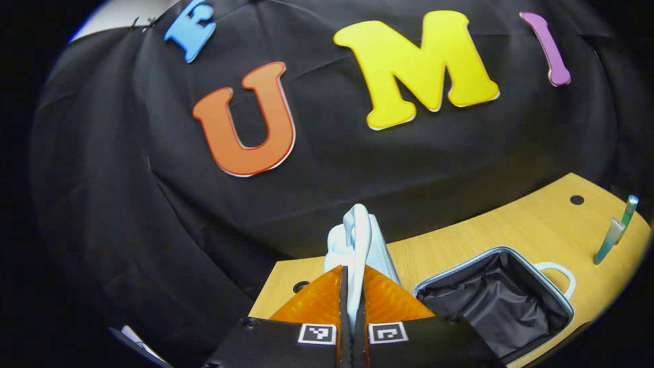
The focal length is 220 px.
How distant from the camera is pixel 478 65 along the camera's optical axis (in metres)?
0.316

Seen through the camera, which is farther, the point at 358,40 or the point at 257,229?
the point at 257,229

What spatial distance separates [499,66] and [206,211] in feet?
3.017

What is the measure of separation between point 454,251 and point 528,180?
319mm

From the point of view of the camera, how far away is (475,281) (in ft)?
1.009

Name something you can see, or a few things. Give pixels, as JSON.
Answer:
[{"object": "bottle", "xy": [629, 207]}]

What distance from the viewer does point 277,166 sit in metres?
0.509

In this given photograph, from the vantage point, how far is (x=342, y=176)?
48.6cm

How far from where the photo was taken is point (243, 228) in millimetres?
593

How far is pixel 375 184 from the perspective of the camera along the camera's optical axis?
0.476 m

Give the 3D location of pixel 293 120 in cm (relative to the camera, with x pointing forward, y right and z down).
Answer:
(46.3, -8.0, -16.4)

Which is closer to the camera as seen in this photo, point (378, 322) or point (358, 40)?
point (378, 322)

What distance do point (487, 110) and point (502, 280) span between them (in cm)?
42.5

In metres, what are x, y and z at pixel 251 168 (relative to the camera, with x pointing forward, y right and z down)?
(0.523, -0.195, -0.042)

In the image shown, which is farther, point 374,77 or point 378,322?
point 374,77

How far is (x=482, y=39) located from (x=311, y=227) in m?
0.710

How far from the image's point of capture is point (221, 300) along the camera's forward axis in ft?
1.908

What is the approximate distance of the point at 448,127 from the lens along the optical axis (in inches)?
15.43
